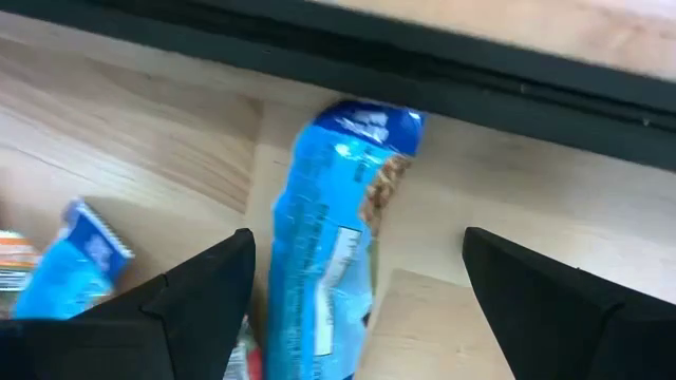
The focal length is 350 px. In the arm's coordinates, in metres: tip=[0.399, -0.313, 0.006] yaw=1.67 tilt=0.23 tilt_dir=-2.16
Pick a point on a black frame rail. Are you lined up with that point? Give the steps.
Black frame rail: pixel (578, 105)
Going straight down, the gripper lands at: (369, 246)
Offset right in the picture ≈ 0.053 m
Offset up in the picture ≈ 0.044 m
Picture right, in the arm's axes = (cos(yaw), sin(yaw)) = (cos(1.67), sin(1.67)) = (-0.099, 0.995)
Picture up, in the arm's axes = (-sin(yaw), cos(yaw)) = (-0.995, -0.099)
Move = offset right · picture right + offset up · picture up = 0.053 · (-0.099, 0.995) + 0.044 · (-0.995, -0.099) = (-0.049, 0.048) m
New position = tip + move = (0.399, -0.313) + (-0.049, 0.048) = (0.350, -0.265) m
Distance to move = √((-0.049)² + 0.048²) = 0.069 m
Lined up (within 0.02 m)? 0.069 ≥ 0.02, so no
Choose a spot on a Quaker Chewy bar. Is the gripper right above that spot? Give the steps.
Quaker Chewy bar: pixel (86, 258)
Going straight down, the gripper lands at: (369, 246)
Offset right in the picture ≈ -0.091 m
Offset up in the picture ≈ -0.005 m
Picture right, in the arm's axes = (cos(yaw), sin(yaw)) = (cos(1.67), sin(1.67)) = (-0.099, 0.995)
Picture up, in the arm's axes = (-sin(yaw), cos(yaw)) = (-0.995, -0.099)
Move = offset right · picture right + offset up · picture up = -0.091 · (-0.099, 0.995) + (-0.005) · (-0.995, -0.099) = (0.014, -0.090) m
New position = tip + move = (0.399, -0.313) + (0.014, -0.090) = (0.413, -0.403) m
Distance to move = √(0.014² + (-0.090)²) = 0.091 m
Lined up (within 0.02 m)? 0.091 ≥ 0.02, so no
